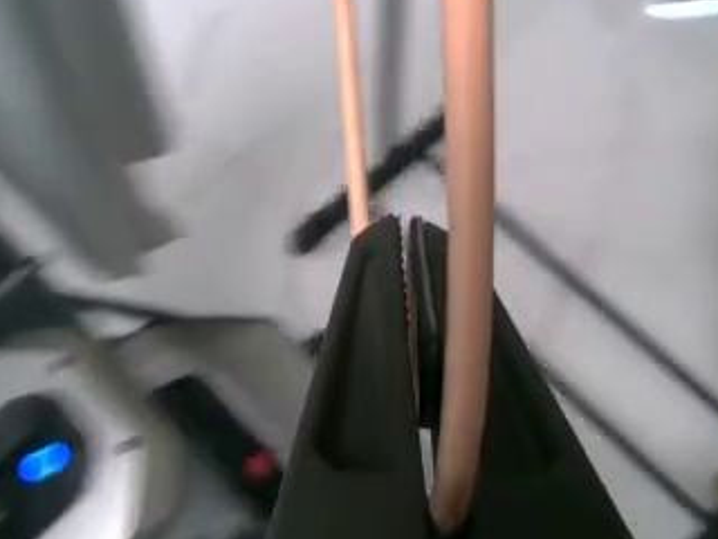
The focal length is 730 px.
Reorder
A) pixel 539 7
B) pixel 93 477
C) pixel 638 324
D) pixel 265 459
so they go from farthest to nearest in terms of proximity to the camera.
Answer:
pixel 539 7, pixel 638 324, pixel 265 459, pixel 93 477

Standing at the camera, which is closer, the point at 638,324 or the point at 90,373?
the point at 90,373

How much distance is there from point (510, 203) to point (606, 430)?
1.285 ft

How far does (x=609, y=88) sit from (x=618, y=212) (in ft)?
0.819

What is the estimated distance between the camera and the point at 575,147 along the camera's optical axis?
125.9 cm

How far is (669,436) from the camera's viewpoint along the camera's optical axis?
1.067 m

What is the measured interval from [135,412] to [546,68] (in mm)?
1137

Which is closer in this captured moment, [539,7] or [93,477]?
[93,477]

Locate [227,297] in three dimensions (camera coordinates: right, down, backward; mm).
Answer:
(-208, 44, -1140)

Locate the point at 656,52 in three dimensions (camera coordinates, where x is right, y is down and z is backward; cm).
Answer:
(54.8, -40.0, -133.0)

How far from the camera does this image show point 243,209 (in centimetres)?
120.7

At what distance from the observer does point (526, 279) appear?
1.162m

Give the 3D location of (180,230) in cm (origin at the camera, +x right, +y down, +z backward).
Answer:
(-29.5, -6.5, -118.5)

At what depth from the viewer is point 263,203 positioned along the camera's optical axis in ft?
3.974

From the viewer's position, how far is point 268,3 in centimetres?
138.2

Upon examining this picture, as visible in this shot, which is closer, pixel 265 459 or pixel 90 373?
pixel 90 373

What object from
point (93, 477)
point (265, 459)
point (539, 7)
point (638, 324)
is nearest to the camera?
point (93, 477)

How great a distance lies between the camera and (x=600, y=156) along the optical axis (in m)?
1.252

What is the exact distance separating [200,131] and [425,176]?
0.403 metres

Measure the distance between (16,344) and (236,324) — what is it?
1.562ft

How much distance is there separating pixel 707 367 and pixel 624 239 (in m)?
0.237

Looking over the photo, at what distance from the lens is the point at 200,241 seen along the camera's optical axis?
1.183 meters

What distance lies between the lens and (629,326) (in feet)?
3.718
